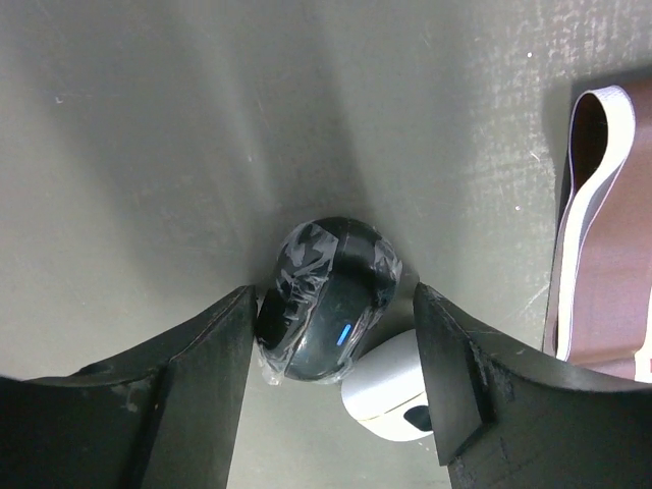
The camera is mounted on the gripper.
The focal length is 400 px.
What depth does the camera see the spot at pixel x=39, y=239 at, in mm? About 143mm from the camera.
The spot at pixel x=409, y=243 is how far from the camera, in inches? Estimated at 5.5in.
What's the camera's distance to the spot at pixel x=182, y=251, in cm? 14.4cm or so.
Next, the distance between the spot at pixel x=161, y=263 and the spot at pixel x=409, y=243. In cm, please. Close to 9.1cm.
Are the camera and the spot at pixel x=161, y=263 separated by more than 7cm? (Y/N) Y
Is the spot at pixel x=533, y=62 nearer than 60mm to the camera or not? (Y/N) N
